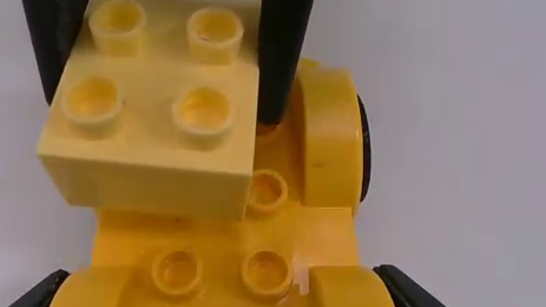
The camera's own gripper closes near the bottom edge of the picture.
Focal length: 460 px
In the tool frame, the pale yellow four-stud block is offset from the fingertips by 1.1 centimetres to the left, 4.5 centimetres up and 0.0 centimetres back.
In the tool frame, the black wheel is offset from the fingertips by 2.9 centimetres to the right, 2.6 centimetres up and 1.5 centimetres forward.
